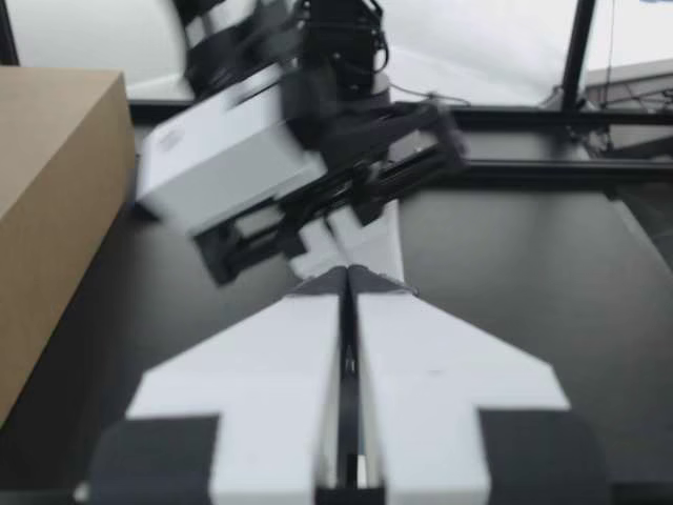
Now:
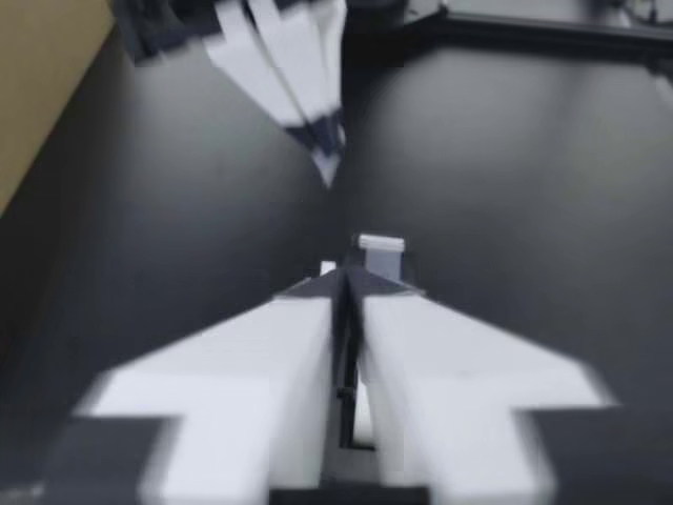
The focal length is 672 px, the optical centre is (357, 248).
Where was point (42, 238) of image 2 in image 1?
[75, 384]
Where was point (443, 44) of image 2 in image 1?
[423, 188]
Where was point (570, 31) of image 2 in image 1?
[534, 167]
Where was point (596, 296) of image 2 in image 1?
[577, 401]
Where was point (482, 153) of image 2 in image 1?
[464, 280]
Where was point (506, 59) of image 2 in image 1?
[480, 196]
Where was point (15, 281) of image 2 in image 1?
[51, 425]
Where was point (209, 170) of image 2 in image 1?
[221, 314]
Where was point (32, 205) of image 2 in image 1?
[65, 356]
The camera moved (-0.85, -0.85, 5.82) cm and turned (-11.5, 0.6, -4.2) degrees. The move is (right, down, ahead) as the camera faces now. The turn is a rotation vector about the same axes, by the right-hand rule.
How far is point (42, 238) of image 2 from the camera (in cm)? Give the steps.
Same point in image 1: (75, 384)
Lens distortion: small
Without the rotation = (75, 384) rotated by (11.5, -0.6, 4.2) degrees = (67, 227)
Shift in x = 67 - 42 = 25 px
Pixels from centre = 67 - 357 = -290 px
Depth = (focal length · move right - pixels from centre · move ahead) / shift = (672 · (-0.85) - (-290) · 5.82) / 25 = (-571.2 - (-1687.8)) / 25 = 1116.6 / 25 = 44.7 cm
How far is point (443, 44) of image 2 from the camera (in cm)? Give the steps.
Same point in image 1: (423, 188)
Lens distortion: small
Without the rotation = (423, 188) rotated by (11.5, -0.6, 4.2) degrees = (428, 53)
Shift in x = 428 - 443 = -15 px
Pixels from centre = 428 - 357 = 71 px
Depth = (focal length · move right - pixels from centre · move ahead) / shift = (672 · (-0.85) - 71 · 5.82) / (-15) = (-571.2 - 413.22) / (-15) = -984.42 / (-15) = 65.6 cm
